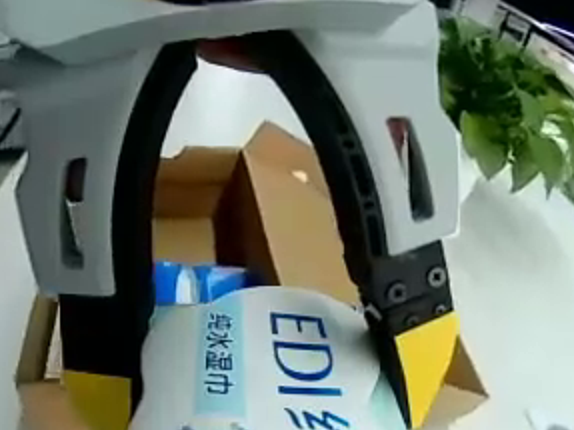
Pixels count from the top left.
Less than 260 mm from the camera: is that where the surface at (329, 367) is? yes
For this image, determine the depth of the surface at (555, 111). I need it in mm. 506
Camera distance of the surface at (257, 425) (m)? 0.088
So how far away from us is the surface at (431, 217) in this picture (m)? 0.101
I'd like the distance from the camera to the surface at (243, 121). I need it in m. 0.797
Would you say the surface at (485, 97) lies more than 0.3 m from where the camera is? yes
